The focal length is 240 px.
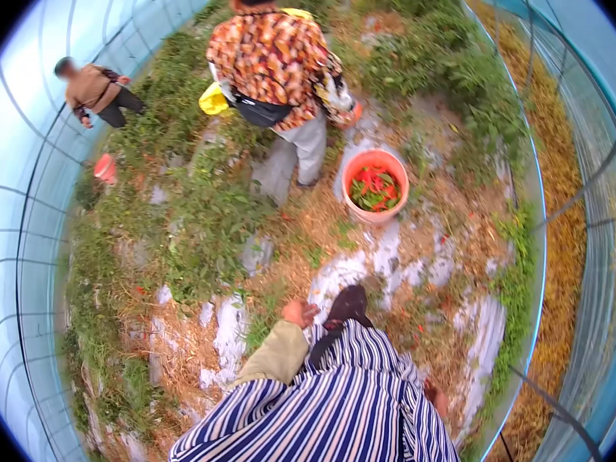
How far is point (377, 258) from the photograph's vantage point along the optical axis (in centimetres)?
126.1

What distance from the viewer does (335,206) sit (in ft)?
4.695

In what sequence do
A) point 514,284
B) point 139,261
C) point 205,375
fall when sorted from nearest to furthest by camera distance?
1. point 514,284
2. point 205,375
3. point 139,261

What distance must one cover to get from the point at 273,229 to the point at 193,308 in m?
0.804

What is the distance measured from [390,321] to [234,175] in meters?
1.347

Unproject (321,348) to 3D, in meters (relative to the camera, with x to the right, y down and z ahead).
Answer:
(0.023, 0.213, 0.391)

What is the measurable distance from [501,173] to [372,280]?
117.3 cm

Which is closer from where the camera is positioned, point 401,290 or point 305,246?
point 401,290

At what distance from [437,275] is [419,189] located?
0.494m

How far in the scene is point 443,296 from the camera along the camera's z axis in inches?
43.98

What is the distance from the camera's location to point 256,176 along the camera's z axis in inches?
60.96

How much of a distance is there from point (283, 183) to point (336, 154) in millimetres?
405

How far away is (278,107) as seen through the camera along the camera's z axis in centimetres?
77.0

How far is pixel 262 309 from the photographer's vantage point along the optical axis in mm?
1374

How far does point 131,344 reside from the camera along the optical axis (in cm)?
143.7

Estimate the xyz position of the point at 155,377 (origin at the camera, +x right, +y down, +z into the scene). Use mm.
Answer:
(-1324, 1237, 1404)

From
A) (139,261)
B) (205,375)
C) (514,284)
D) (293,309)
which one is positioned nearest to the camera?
(293,309)

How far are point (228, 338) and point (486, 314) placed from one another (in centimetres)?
161.7

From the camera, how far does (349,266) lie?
131.9 centimetres

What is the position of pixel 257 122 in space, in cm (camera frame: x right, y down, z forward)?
(-20.5, -43.2, 85.8)

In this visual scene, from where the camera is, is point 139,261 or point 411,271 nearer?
point 411,271

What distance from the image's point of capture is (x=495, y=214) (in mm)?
1104

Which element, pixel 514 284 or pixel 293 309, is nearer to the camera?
pixel 293 309
